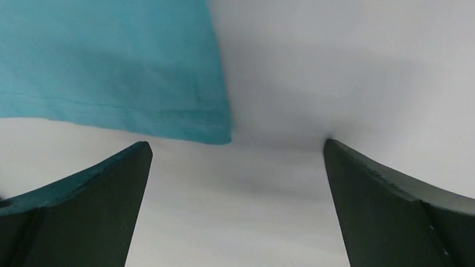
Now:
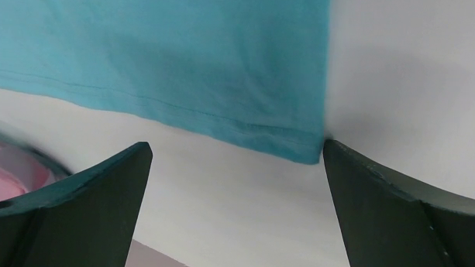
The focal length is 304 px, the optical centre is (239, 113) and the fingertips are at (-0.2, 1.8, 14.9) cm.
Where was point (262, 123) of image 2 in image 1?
[169, 109]
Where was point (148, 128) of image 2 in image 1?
[59, 131]
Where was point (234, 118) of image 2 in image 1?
[141, 107]
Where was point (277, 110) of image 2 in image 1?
[181, 94]
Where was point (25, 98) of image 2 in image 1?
out of view
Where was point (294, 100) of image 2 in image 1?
[194, 82]
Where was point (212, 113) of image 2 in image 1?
[120, 105]
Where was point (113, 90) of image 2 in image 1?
[14, 95]
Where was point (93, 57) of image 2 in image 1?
out of view
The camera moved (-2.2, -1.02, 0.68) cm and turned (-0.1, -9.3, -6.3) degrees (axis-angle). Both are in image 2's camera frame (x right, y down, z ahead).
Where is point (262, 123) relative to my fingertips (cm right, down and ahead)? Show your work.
In image 1: (169, 109)
Lens distortion: small
With the camera's turn undone = (169, 109) rotated by (0.1, 9.3, 6.3) degrees = (220, 104)
Shift in x = 220 - 262 = -42 px
Pixels from centre = 220 - 239 = -19 px
Depth = (focal length * move right - pixels from centre * move ahead) / shift = (304 * (-2.2) - (-19) * 0.68) / (-42) = (-668.8 - (-12.92)) / (-42) = -655.88 / (-42) = 15.6 cm
Right of the camera = (x - centre x) * depth / focal length = (262 - 239) * 15.6 / 304 = 1.2 cm
Down from the camera = (y - centre y) * depth / focal length = (123 - 113) * 15.6 / 304 = 0.5 cm
From the fingertips = (right, down, depth) - fingertips = (1.2, 0.5, 15.6) - (-0.2, 1.8, 14.9) = (1.4, -1.3, 0.7) cm
If I closed now, would that point be between the fingertips? maybe
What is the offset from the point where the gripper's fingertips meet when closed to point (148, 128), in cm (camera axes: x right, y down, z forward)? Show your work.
In image 1: (59, 131)
Lens distortion: small
With the camera's turn undone = (59, 131) rotated by (0.1, 9.3, 6.3) degrees = (119, 113)
Shift in x = 119 - 148 = -29 px
Pixels from centre = 119 - 239 = -120 px
Depth = (focal length * move right - pixels from centre * move ahead) / shift = (304 * (-2.2) - (-120) * 0.68) / (-29) = (-668.8 - (-81.6)) / (-29) = -587.2 / (-29) = 20.2 cm
Right of the camera = (x - centre x) * depth / focal length = (148 - 239) * 20.2 / 304 = -6.0 cm
Down from the camera = (y - centre y) * depth / focal length = (128 - 113) * 20.2 / 304 = 1.0 cm
From the fingertips = (right, down, depth) - fingertips = (-6.0, 1.0, 20.2) - (-0.2, 1.8, 14.9) = (-5.8, -0.8, 5.3) cm
If I closed now, would that point be between the fingertips? no
